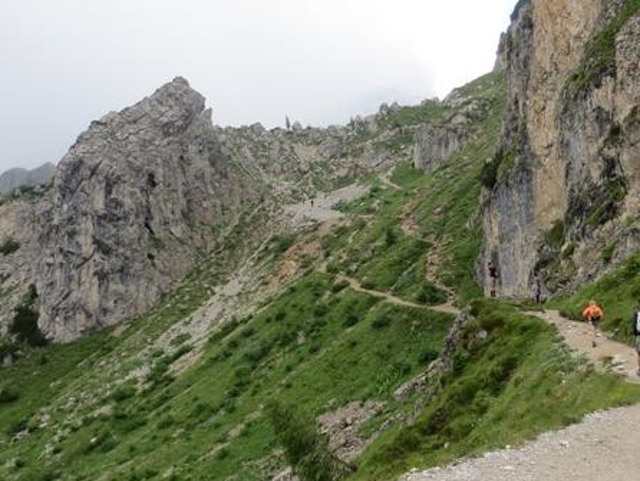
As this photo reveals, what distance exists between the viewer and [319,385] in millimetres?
50447

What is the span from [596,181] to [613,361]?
26.9m

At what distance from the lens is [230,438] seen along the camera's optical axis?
158 feet

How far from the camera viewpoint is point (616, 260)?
37617 mm

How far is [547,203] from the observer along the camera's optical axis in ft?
183

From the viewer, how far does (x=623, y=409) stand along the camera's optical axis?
17.9m

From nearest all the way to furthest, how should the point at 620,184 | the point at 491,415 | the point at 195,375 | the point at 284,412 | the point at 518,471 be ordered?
the point at 518,471
the point at 491,415
the point at 284,412
the point at 620,184
the point at 195,375

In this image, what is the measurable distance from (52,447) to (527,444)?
66108 millimetres

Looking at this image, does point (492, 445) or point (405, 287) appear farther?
point (405, 287)

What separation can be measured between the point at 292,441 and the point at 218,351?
49.6 meters

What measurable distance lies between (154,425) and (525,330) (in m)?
42.6

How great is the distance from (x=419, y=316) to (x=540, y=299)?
11.5m

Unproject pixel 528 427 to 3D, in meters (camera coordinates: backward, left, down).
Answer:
(-18.79, -6.48, 5.80)

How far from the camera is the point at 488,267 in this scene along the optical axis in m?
60.9

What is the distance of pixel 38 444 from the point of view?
7340 centimetres

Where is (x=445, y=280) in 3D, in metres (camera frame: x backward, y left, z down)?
(-67.49, -13.88, 4.49)

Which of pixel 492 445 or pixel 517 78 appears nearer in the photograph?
pixel 492 445

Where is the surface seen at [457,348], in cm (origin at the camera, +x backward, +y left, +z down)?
(-3316, -747, 589)

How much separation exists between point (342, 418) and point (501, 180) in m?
33.7

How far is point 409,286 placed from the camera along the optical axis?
223 ft

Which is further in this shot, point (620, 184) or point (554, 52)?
point (554, 52)

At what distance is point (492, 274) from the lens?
5690cm

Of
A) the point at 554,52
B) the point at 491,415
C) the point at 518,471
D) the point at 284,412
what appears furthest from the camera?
the point at 554,52
